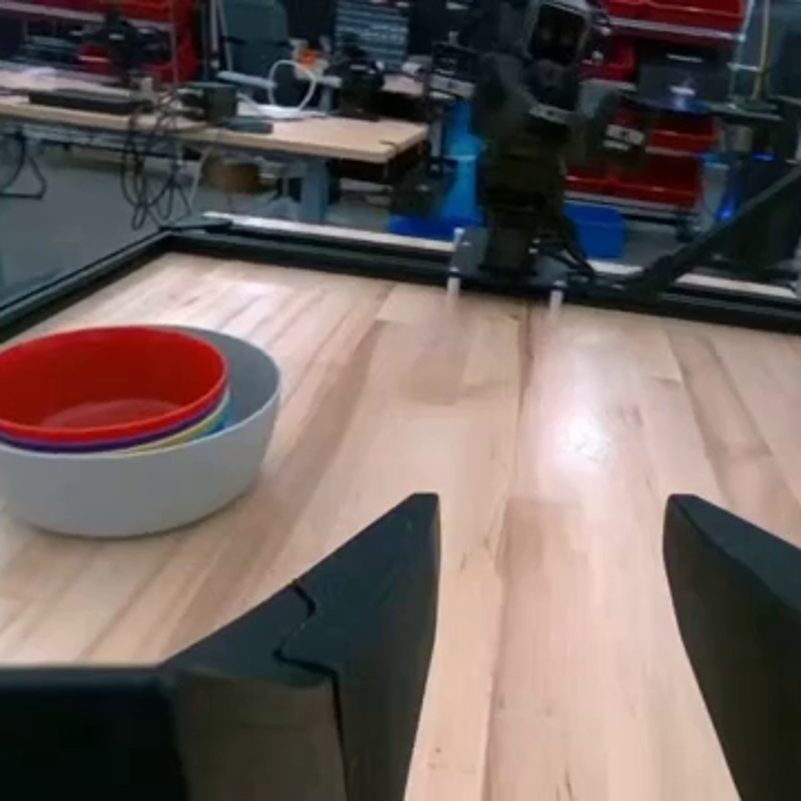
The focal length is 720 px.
the dark blue bowl seen at x=85, y=448 left/right from fingers = Left: 19.1 cm
required lateral move for the yellow bowl seen at x=183, y=437 = Left
the yellow bowl seen at x=183, y=437 ahead of fingertips along the gripper's axis = 22.2 cm
